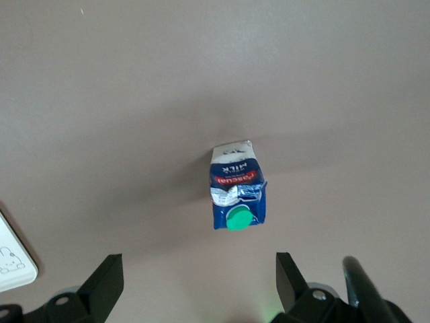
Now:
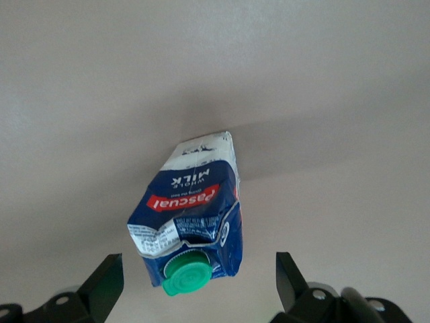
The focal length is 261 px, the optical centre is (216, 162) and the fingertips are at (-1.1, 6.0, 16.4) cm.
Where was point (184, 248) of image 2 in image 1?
[240, 202]
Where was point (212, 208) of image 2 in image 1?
[257, 180]
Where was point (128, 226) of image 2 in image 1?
[211, 188]
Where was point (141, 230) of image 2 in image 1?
[218, 191]
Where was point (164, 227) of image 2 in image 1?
[231, 189]
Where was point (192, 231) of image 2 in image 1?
[245, 193]
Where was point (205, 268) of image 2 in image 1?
[249, 215]
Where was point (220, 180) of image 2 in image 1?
[255, 168]
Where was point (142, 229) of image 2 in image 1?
[219, 190]
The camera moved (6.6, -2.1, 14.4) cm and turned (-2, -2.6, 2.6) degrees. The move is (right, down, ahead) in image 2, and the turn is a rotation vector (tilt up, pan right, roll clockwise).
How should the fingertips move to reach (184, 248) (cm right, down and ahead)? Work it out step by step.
In image 1: (240, 202)
Lens distortion: small
Corrected for the turn = (240, 202) rotated by (2, 2.6, -2.6) degrees = (253, 192)
Parallax in x = 253 - 184 = 69 px
Pixels from centre = 253 - 216 = 37 px
Depth = (focal length * move right - pixels from centre * move ahead) / parallax = (261 * 6.6 - 37 * 14.4) / 69 = (1722.6 - 532.8) / 69 = 1189.8 / 69 = 17.2 cm
Right of the camera = (x - centre x) * depth / focal length = (184 - 216) * 17.2 / 261 = -2.1 cm
Down from the camera = (y - centre y) * depth / focal length = (248 - 162) * 17.2 / 261 = 5.7 cm
From the fingertips = (right, down, depth) - fingertips = (-2.1, 5.7, 17.2) - (-1.1, 6.0, 16.4) = (-1.0, -0.3, 0.8) cm
Is that point where the fingertips would close? maybe
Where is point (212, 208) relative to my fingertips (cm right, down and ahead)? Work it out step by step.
In image 1: (257, 180)
Lens distortion: small
Corrected for the turn = (257, 180) rotated by (2, 2.6, -2.6) degrees = (270, 169)
Parallax in x = 270 - 212 = 58 px
Pixels from centre = 270 - 216 = 54 px
Depth = (focal length * move right - pixels from centre * move ahead) / parallax = (261 * 6.6 - 54 * 14.4) / 58 = (1722.6 - 777.6) / 58 = 945 / 58 = 16.3 cm
Right of the camera = (x - centre x) * depth / focal length = (212 - 216) * 16.3 / 261 = -0.2 cm
Down from the camera = (y - centre y) * depth / focal length = (208 - 162) * 16.3 / 261 = 2.9 cm
From the fingertips = (right, down, depth) - fingertips = (-0.2, 2.9, 16.3) - (-1.1, 6.0, 16.4) = (0.9, -3.1, -0.1) cm
Is that point where the fingertips would close? no
